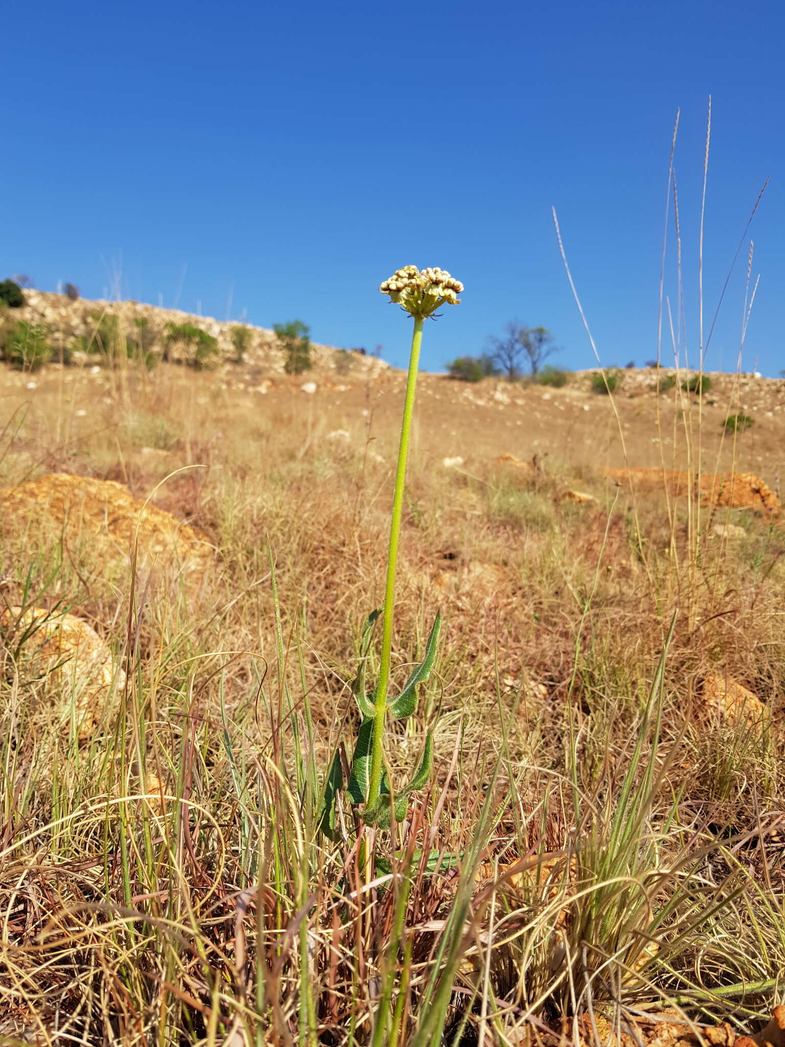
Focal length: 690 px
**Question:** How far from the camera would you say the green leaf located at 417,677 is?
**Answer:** Depth: 493 millimeters.

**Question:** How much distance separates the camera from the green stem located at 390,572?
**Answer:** Its depth is about 456 millimeters.

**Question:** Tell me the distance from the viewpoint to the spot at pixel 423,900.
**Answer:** I'd estimate 513 millimeters.

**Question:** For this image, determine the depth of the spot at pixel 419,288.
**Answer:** Approximately 461 millimeters.

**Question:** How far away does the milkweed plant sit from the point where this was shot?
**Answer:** I'd estimate 482 millimeters.

